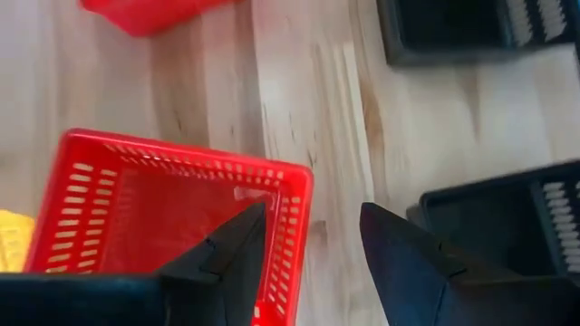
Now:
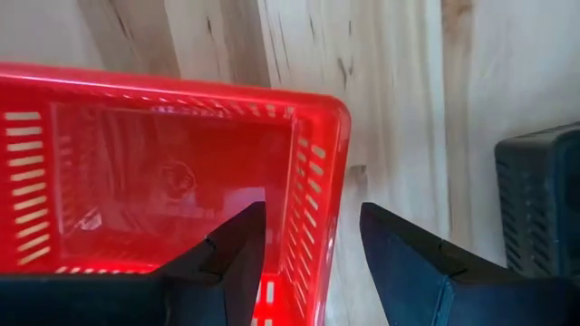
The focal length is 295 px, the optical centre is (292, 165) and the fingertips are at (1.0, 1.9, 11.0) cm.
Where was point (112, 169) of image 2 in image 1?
[155, 218]
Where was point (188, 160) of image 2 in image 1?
[207, 211]
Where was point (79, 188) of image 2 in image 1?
[126, 227]
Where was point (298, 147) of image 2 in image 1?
[282, 204]
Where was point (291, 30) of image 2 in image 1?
[280, 135]
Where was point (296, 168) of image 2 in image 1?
[280, 218]
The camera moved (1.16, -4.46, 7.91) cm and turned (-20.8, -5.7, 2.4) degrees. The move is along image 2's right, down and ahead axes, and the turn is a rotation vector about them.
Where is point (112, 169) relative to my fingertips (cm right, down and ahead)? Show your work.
Same point in image 1: (155, 218)
Lens distortion: small
With the camera's turn undone = (155, 218) rotated by (20.8, 5.7, -2.4) degrees = (190, 115)
Shift in x = 190 − 112 = 78 px
Pixels from centre = 190 − 292 = -102 px
Depth = (focal length × move right − pixels from centre × move ahead) ÷ shift = (295 × 1.16 − (-102) × 7.91) ÷ 78 = (342.2 − (-806.82)) ÷ 78 = 1149.02 ÷ 78 = 14.7 cm
Right of the camera = (x − centre x) × depth ÷ focal length = (112 − 292) × 14.7 ÷ 295 = -9.0 cm
Down from the camera = (y − centre y) × depth ÷ focal length = (169 − 165) × 14.7 ÷ 295 = 0.2 cm
From the fingertips = (right, down, depth) − fingertips = (-9.0, 0.2, 14.7) − (1.0, 1.9, 11.0) = (-10.0, -1.7, 3.7) cm
If I closed now, would that point be between the fingertips? no
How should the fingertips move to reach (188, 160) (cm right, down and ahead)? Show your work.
Same point in image 1: (207, 211)
Lens distortion: small
With the camera's turn undone = (207, 211) rotated by (20.8, 5.7, -2.4) degrees = (237, 106)
Shift in y = 106 − 160 = -54 px
Pixels from centre = 106 − 165 = -59 px
Depth = (focal length × move down − pixels from centre × move ahead) ÷ shift = (295 × (-4.46) − (-59) × 7.91) ÷ (-54) = (-1315.7 − (-466.69)) ÷ (-54) = -849.01 ÷ (-54) = 15.7 cm
Right of the camera = (x − centre x) × depth ÷ focal length = (188 − 292) × 15.7 ÷ 295 = -5.5 cm
Down from the camera = (y − centre y) × depth ÷ focal length = (160 − 165) × 15.7 ÷ 295 = -0.3 cm
From the fingertips = (right, down, depth) − fingertips = (-5.5, -0.3, 15.7) − (1.0, 1.9, 11.0) = (-6.5, -2.2, 4.7) cm
If I closed now, would that point be between the fingertips? no
